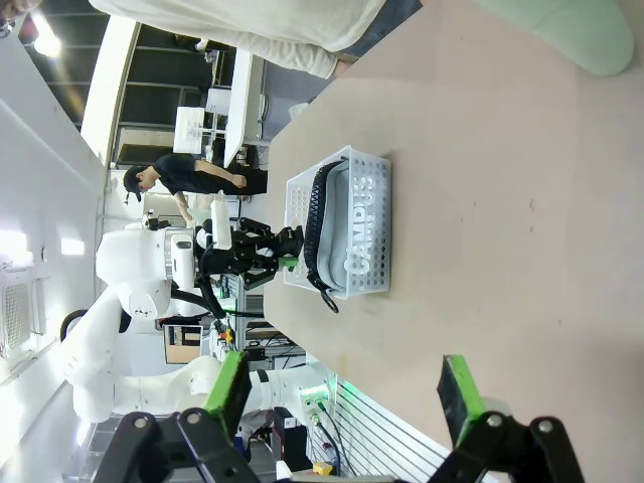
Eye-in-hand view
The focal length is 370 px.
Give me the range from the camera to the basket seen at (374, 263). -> Approximately 523 millimeters.
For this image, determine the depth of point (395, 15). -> Looks like 571 millimeters.
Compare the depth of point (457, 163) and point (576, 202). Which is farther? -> Point (457, 163), by depth.
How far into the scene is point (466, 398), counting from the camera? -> Estimated at 100 millimeters.
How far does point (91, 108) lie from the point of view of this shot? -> Point (91, 108) sits about 4290 millimeters away.
